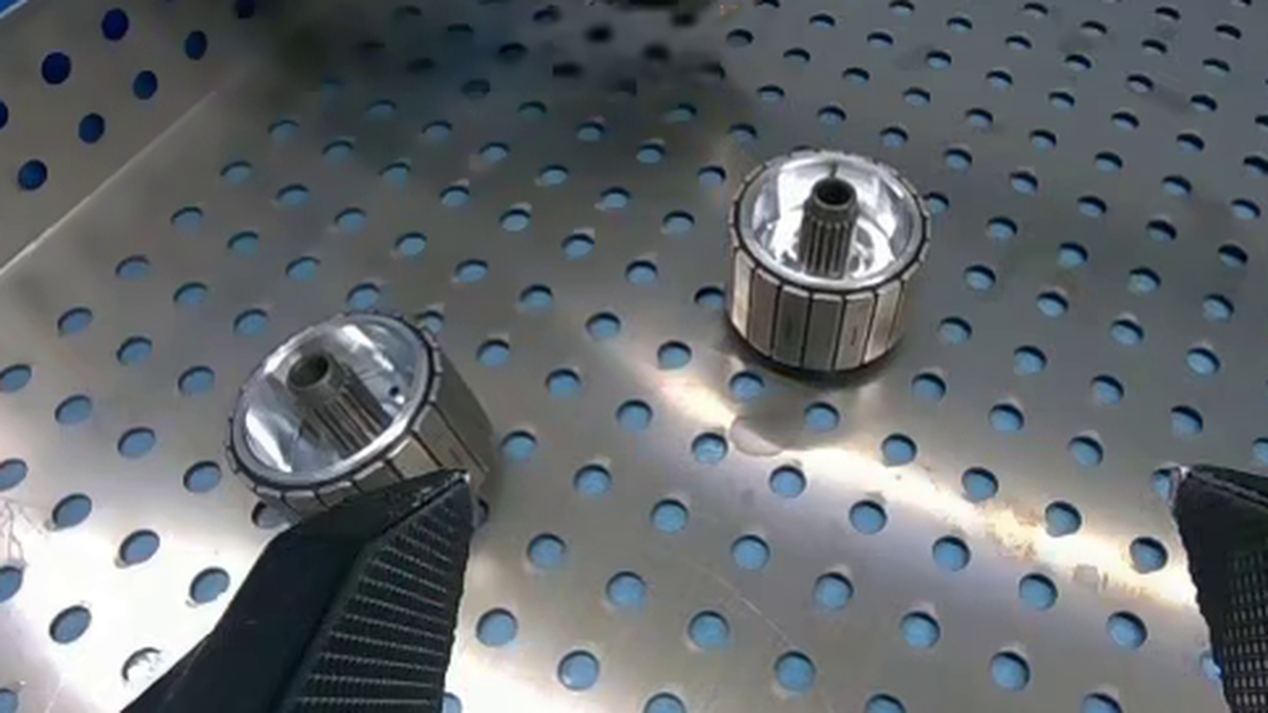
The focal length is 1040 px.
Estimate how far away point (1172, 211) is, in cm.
25.0
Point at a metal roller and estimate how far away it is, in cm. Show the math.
Location: (829, 226)
Edges: (827, 153), (827, 370)
Span in pixels = 370 − 153 = 217 px
Actual span ≈ 4.5 cm
Depth = focal length × actual span / span in pixels = 1040 × 4.5 / 217 = 21.6 cm
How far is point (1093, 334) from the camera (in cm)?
22.7
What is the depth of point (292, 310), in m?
0.226
